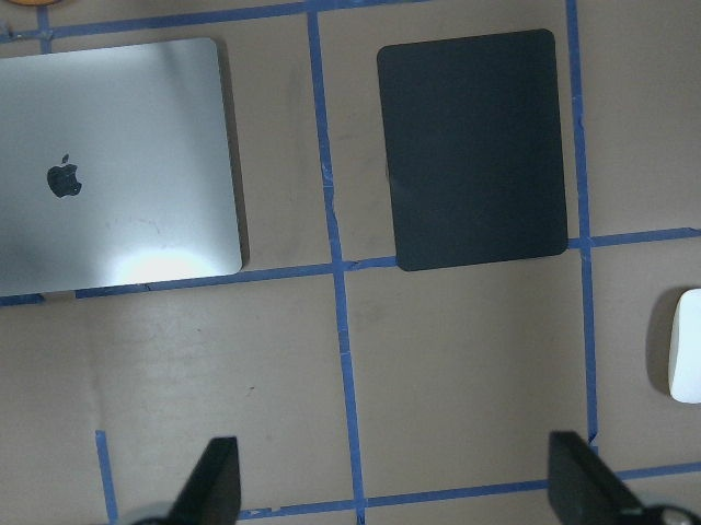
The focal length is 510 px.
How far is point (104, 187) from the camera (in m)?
0.469
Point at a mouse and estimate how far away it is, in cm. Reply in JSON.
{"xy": [685, 347], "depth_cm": 48.9}
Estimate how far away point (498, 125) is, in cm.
47.1
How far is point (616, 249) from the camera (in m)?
0.490
